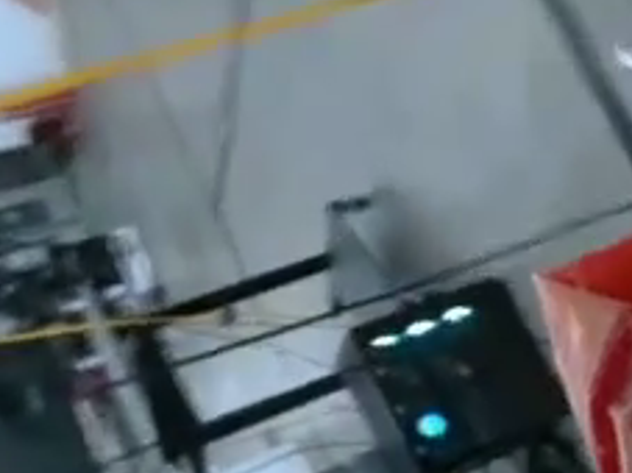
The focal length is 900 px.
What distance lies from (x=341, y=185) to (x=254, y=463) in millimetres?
1062

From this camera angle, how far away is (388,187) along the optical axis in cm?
308.0

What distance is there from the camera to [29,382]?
9.462 ft

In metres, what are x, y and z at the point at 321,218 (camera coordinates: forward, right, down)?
(3.740, 0.037, -0.067)

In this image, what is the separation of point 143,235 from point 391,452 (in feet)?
10.686

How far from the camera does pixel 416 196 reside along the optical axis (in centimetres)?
291.3

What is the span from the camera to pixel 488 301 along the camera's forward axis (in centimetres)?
255.7

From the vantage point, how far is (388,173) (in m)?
3.045

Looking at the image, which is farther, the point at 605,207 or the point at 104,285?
the point at 104,285

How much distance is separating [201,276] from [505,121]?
11.238ft

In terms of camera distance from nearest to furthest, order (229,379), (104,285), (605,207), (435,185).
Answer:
(605,207) < (435,185) < (229,379) < (104,285)

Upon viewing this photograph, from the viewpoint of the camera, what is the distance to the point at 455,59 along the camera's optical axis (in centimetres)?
240.6

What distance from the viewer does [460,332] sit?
2.511m

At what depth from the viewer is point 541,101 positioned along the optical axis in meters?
2.078

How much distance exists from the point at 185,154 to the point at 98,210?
87.3 centimetres

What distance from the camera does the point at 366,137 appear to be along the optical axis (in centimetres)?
312.4

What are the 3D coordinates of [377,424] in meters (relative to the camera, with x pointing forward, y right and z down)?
(2.475, 0.167, 0.515)

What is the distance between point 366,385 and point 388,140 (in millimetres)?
874

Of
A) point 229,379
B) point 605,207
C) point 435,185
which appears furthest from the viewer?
point 229,379

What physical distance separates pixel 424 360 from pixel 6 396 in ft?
4.084

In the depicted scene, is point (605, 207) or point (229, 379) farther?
point (229, 379)

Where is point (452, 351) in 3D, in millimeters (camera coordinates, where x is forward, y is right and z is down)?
(2487, 376, 319)

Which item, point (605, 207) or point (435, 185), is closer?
point (605, 207)
